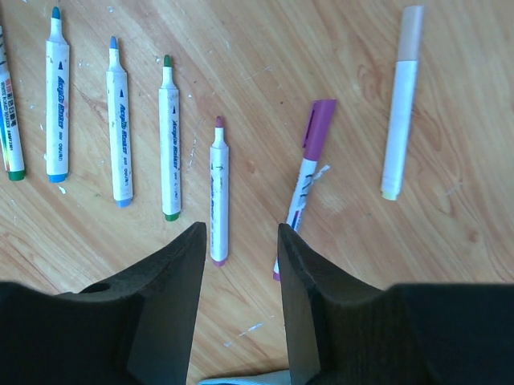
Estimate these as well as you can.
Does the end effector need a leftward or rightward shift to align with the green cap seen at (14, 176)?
The green cap seen at (14, 176)? left.
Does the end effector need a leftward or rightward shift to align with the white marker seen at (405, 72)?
The white marker seen at (405, 72)? right.
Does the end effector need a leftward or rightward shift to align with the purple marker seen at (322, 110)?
The purple marker seen at (322, 110)? right.
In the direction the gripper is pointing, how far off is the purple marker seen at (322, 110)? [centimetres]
8.8cm or so.
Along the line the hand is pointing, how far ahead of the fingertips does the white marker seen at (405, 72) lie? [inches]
The white marker seen at (405, 72) is 3.9in ahead.
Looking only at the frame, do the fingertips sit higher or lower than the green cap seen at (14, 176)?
In the frame, the fingertips appear lower than the green cap seen at (14, 176).
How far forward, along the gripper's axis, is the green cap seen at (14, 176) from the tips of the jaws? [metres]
The green cap seen at (14, 176) is 0.066m ahead.
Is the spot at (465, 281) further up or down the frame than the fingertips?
The spot at (465, 281) is further down in the frame.
